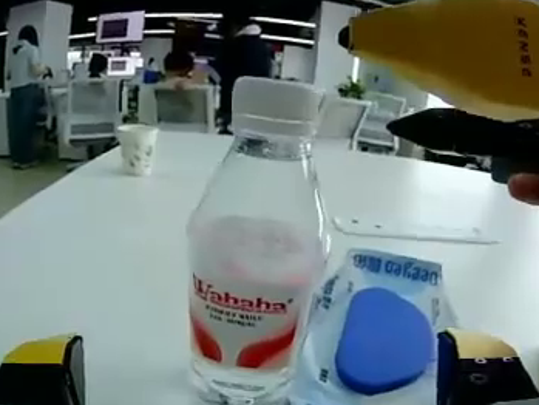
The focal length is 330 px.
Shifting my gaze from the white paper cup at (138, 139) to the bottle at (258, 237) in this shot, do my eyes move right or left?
right
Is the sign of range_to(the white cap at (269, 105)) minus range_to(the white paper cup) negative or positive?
negative
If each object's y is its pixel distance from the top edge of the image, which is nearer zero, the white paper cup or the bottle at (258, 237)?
the white paper cup
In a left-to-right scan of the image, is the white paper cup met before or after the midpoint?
before
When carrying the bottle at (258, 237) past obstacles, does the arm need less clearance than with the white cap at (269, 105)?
no
